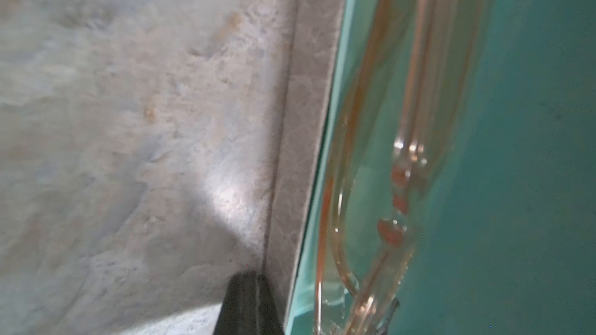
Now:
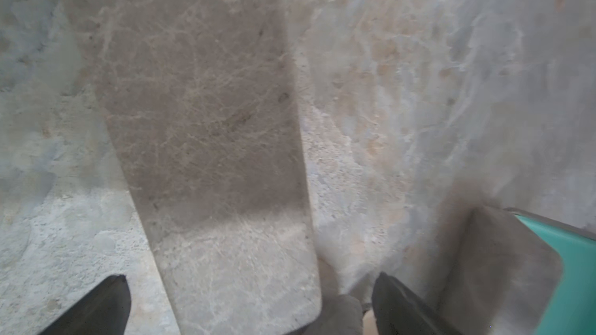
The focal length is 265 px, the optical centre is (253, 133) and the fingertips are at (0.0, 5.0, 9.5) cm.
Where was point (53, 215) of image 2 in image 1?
[128, 250]
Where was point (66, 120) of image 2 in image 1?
[186, 98]
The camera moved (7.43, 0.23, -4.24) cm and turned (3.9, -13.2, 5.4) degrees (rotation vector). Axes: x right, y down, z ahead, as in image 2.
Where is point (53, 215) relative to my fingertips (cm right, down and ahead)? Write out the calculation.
In image 1: (128, 250)
Lens distortion: small
Corrected for the turn = (128, 250) rotated by (-3.9, 13.2, -5.4) degrees = (205, 271)
Parallax in x = 205 - 53 = 152 px
Pixels from centre = 205 - 253 = -48 px
Depth = (focal length * move right - pixels from centre * move ahead) / parallax = (265 * 7.43 - (-48) * (-4.24)) / 152 = (1968.95 - 203.52) / 152 = 1765.43 / 152 = 11.6 cm
Right of the camera ~ -8.7 cm
Down from the camera ~ 3.3 cm
Offset = (right, down, depth) - fingertips = (-8.7, 3.3, 11.6) - (0.0, 5.0, 9.5) = (-8.7, -1.7, 2.1) cm
Between the fingers? no
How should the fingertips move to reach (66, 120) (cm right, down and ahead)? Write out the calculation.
In image 1: (186, 98)
Lens distortion: small
Corrected for the turn = (186, 98) rotated by (-3.9, 13.2, -5.4) degrees = (247, 120)
Parallax in x = 247 - 66 = 181 px
Pixels from centre = 247 - 253 = -6 px
Depth = (focal length * move right - pixels from centre * move ahead) / parallax = (265 * 7.43 - (-6) * (-4.24)) / 181 = (1968.95 - 25.44) / 181 = 1943.51 / 181 = 10.7 cm
Right of the camera = (x - centre x) * depth / focal length = (66 - 253) * 10.7 / 265 = -7.6 cm
Down from the camera = (y - centre y) * depth / focal length = (120 - 133) * 10.7 / 265 = -0.5 cm
Offset = (right, down, depth) - fingertips = (-7.6, -0.5, 10.7) - (0.0, 5.0, 9.5) = (-7.6, -5.5, 1.2) cm
Between the fingers? no
